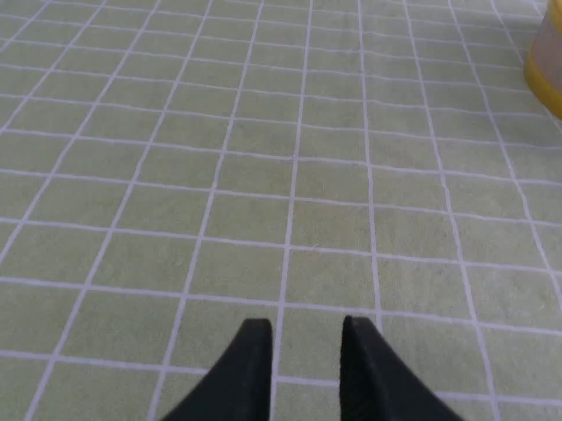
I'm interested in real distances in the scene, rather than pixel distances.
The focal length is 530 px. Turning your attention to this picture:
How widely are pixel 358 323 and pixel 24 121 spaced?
34.6 centimetres

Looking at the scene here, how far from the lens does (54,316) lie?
0.853 feet

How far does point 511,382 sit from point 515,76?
0.32 m

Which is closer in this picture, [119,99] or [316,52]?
[119,99]

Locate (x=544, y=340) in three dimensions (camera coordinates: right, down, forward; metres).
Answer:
(0.133, 0.066, 0.266)

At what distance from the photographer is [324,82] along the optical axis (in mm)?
450

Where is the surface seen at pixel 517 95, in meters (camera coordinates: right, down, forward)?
(0.203, -0.099, 0.454)

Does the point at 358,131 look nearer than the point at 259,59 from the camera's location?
Yes

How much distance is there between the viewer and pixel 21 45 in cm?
46.5

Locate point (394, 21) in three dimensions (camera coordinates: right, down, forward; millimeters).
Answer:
(119, -199, 557)

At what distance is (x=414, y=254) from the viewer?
1.002ft

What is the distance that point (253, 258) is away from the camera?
296 mm

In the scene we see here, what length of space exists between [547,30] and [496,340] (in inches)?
11.92

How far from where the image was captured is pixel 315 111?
1.358ft

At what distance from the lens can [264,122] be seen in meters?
0.40

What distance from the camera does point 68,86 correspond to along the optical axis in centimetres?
41.9

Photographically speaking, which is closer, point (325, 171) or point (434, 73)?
point (325, 171)

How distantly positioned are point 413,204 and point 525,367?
12.1 centimetres

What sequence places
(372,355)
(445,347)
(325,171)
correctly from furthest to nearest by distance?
(325,171) → (445,347) → (372,355)

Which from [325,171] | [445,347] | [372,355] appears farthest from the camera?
[325,171]

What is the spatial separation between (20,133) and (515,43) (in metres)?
0.46

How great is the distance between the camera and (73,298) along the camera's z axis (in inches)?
10.57

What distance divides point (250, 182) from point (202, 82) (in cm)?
13.5
